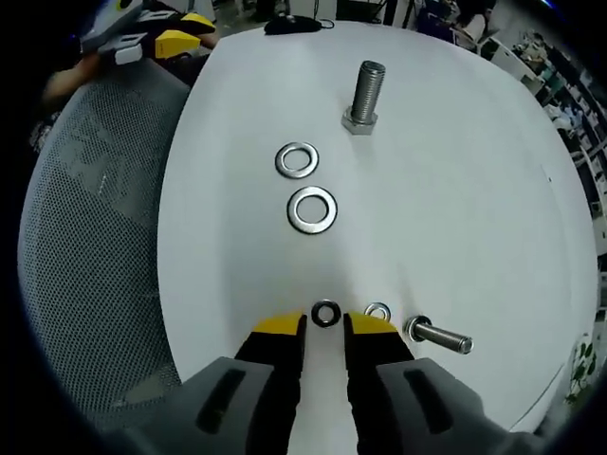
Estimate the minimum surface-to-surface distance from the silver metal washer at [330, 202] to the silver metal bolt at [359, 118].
0.059 metres
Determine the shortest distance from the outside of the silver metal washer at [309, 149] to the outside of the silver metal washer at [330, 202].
0.009 metres
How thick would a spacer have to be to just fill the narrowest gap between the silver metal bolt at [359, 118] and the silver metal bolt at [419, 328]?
0.149 metres
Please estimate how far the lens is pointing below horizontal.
73°
